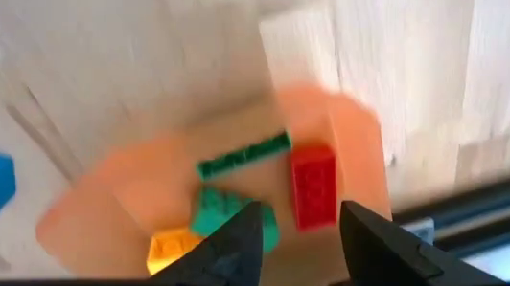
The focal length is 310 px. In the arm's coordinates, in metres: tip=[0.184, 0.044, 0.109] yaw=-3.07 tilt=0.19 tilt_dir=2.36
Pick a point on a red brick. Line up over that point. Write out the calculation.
Red brick: pixel (314, 185)
Where the gripper would land: (270, 107)
Error right in the image: about 0.029 m
Error up in the image: about -0.052 m
Image right, in the arm's axes = (cos(yaw), sin(yaw)) = (cos(-3.07), sin(-3.07)) = (-0.997, -0.072)
Image up, in the arm's axes = (-sin(yaw), cos(yaw)) = (0.072, -0.997)
Move = error right * image right + error up * image up = 0.029 * (-0.997, -0.072) + (-0.052) * (0.072, -0.997) = (-0.033, 0.050) m
Goal = tip + move = (0.184, 0.044) + (-0.033, 0.050) = (0.151, 0.094) m
Distance to move = sqrt((-0.033)^2 + 0.050^2) = 0.060 m
Lined up before the move (within 0.02 m)? 0.060 >= 0.02, so no
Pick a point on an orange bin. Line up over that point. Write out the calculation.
Orange bin: pixel (353, 135)
Where the gripper would land: (270, 107)
Error right in the image: about 0.064 m
Error up in the image: about -0.026 m
Image right, in the arm's axes = (cos(yaw), sin(yaw)) = (cos(-3.07), sin(-3.07)) = (-0.997, -0.072)
Image up, in the arm's axes = (-sin(yaw), cos(yaw)) = (0.072, -0.997)
Move = error right * image right + error up * image up = 0.064 * (-0.997, -0.072) + (-0.026) * (0.072, -0.997) = (-0.066, 0.021) m
Goal = tip + move = (0.184, 0.044) + (-0.066, 0.021) = (0.118, 0.065) m
Distance to move = sqrt((-0.066)^2 + 0.021^2) = 0.069 m
Lined up before the move (within 0.02 m)? 0.069 >= 0.02, so no
